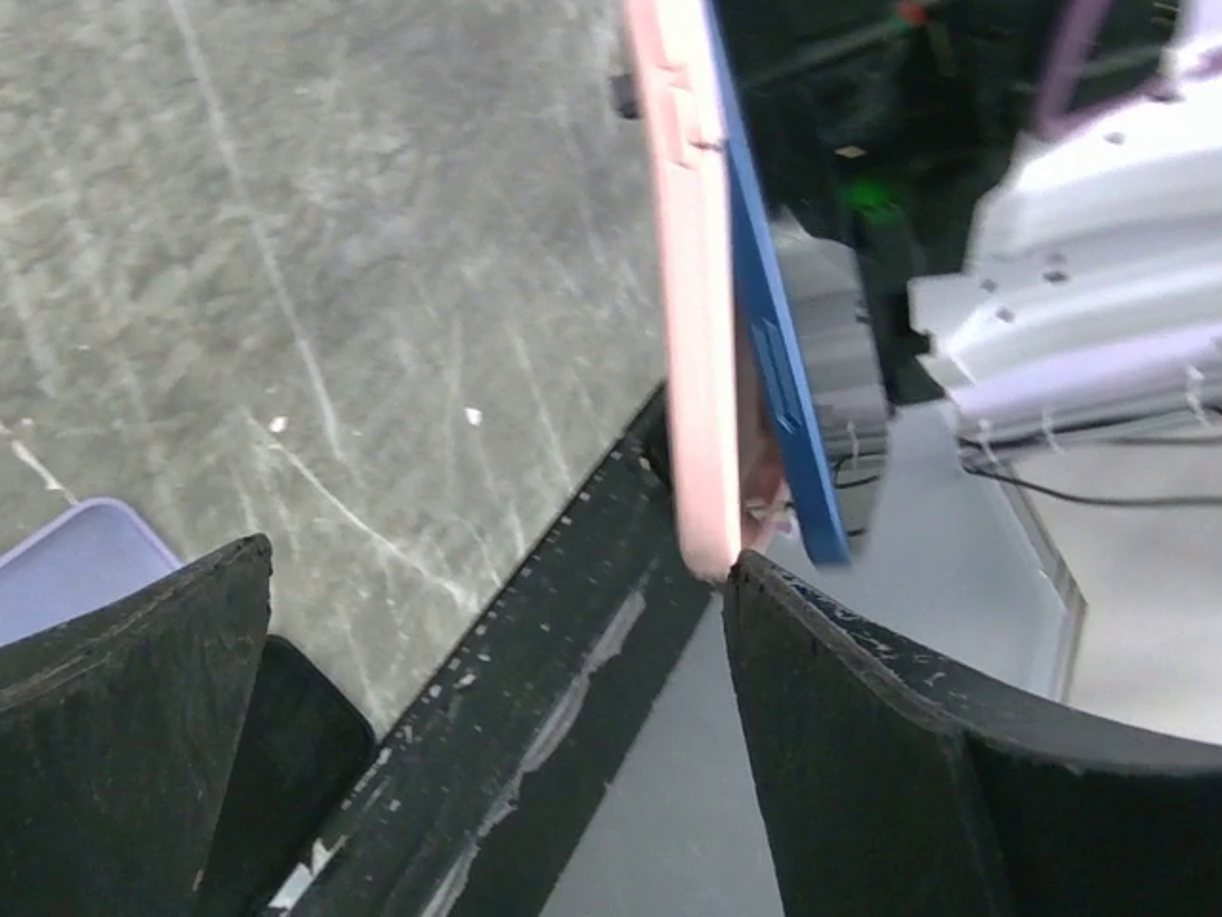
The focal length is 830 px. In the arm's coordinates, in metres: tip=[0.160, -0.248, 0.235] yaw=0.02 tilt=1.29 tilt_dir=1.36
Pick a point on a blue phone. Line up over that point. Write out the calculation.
Blue phone: at (770, 325)
Spot straight below the gripper: (158, 648)
Offset right in the image ≈ 0.025 m
Offset up in the image ≈ 0.039 m
Image right, in the arm's axes = (cos(yaw), sin(yaw)) = (cos(0.02), sin(0.02)) = (1.000, 0.020)
Image up, in the arm's axes = (-sin(yaw), cos(yaw)) = (-0.020, 1.000)
Move = offset right * image right + offset up * image up = 0.025 * (1.000, 0.020) + 0.039 * (-0.020, 1.000) = (0.024, 0.040) m
New position = tip + move = (0.160, -0.248) + (0.024, 0.040) = (0.184, -0.208) m
Length of the move = sqrt(0.024^2 + 0.040^2) = 0.047 m
Lined up before the move (within 0.02 m)? 0.047 >= 0.02, so no
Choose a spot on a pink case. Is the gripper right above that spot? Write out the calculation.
Pink case: at (678, 287)
Spot straight below the gripper: (158, 648)
Offset right in the image ≈ 0.009 m
Offset up in the image ≈ 0.043 m
Image right, in the arm's axes = (cos(yaw), sin(yaw)) = (cos(0.02), sin(0.02)) = (1.000, 0.020)
Image up, in the arm's axes = (-sin(yaw), cos(yaw)) = (-0.020, 1.000)
Move = offset right * image right + offset up * image up = 0.009 * (1.000, 0.020) + 0.043 * (-0.020, 1.000) = (0.008, 0.043) m
New position = tip + move = (0.160, -0.248) + (0.008, 0.043) = (0.168, -0.205) m
Length of the move = sqrt(0.008^2 + 0.043^2) = 0.044 m
Lined up (within 0.02 m)? 0.044 >= 0.02, so no
